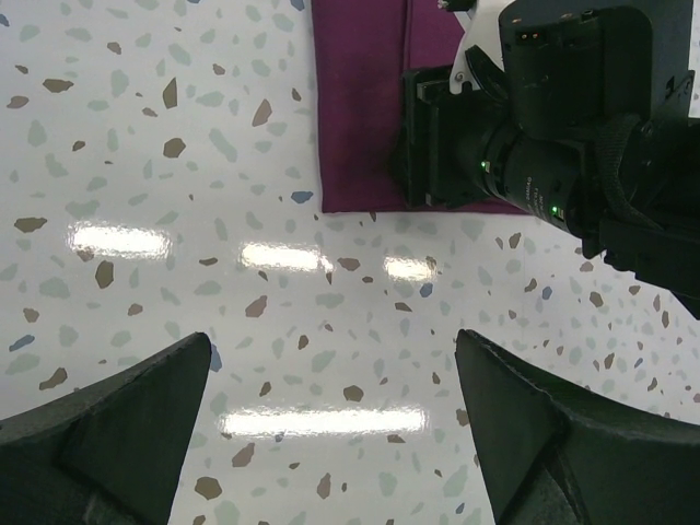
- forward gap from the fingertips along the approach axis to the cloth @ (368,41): 32.7cm
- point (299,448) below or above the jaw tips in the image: below
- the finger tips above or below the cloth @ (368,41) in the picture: below
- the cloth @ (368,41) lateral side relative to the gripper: right
